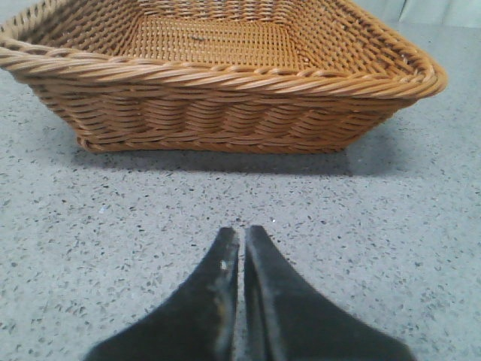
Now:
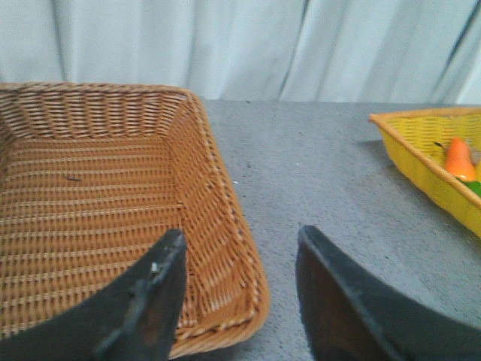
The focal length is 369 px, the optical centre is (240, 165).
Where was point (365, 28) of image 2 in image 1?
out of view
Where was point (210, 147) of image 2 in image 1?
[343, 0]
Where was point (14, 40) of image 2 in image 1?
out of view
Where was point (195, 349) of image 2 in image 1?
[362, 89]
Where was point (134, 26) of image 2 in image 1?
out of view
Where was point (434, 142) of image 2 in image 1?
out of view
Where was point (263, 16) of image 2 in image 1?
out of view
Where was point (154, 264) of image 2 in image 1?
on the gripper
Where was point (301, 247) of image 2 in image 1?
on the gripper
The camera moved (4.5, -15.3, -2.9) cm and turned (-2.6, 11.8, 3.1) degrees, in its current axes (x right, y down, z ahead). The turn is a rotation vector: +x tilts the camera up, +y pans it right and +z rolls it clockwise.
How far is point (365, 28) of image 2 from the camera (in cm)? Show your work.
Match in image 1: out of view, so can't triangulate
Estimated depth ~ 61.6 cm
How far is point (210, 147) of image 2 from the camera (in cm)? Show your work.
Match in image 1: (343, 0)
Lens distortion: small
Corrected for the turn = (343, 0) rotated by (2.6, -11.8, -3.1) degrees = (257, -18)
Shift in y = -18 - 147 = -165 px
Pixels from centre = -18 - 165 = -183 px
Depth = (focal length * move down - pixels from centre * move ahead) / shift = (369 * (-15.3) - (-183) * (-2.9)) / (-165) = (-5645.7 - 530.7) / (-165) = -6176.4 / (-165) = 37.4 cm
